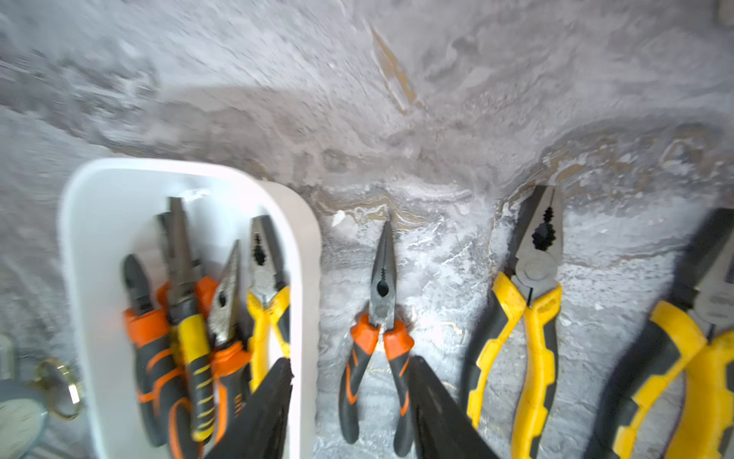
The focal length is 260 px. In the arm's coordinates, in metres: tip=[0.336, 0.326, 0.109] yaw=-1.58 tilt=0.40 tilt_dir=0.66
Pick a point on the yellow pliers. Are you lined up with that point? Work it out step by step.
Yellow pliers: at (526, 290)
Spot straight below the gripper: (385, 288)
Error right in the image ≈ 0.083 m
Error up in the image ≈ 0.008 m
Image right, in the arm's axes = (cos(yaw), sin(yaw)) = (cos(-1.58), sin(-1.58)) = (-0.009, -1.000)
Image up, in the arm's axes = (-sin(yaw), cos(yaw)) = (1.000, -0.009)
Move = error right · image right + error up · image up = 0.083 · (-0.009, -1.000) + 0.008 · (1.000, -0.009) = (0.007, -0.083) m
Goal = tip + move = (0.336, 0.326) + (0.007, -0.083) = (0.343, 0.243) m
Length of the move = √(0.007² + (-0.083)²) = 0.083 m
Lined up (within 0.02 m)? 0.083 ≥ 0.02, so no
